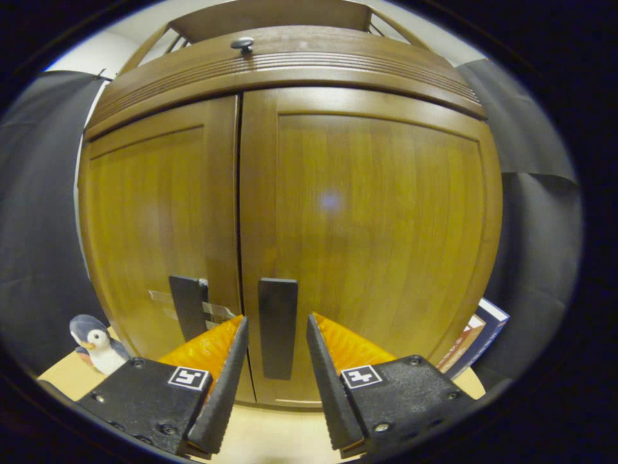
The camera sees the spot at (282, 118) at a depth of sixteen centimetres.
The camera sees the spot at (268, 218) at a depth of seventeen centimetres.
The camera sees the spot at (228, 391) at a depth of six centimetres.
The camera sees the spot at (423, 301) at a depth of nineteen centimetres.
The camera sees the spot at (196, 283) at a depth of fourteen centimetres.
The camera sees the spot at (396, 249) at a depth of eighteen centimetres.
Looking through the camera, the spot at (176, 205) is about seventeen centimetres away.
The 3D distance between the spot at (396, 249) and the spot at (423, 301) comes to eight centimetres.
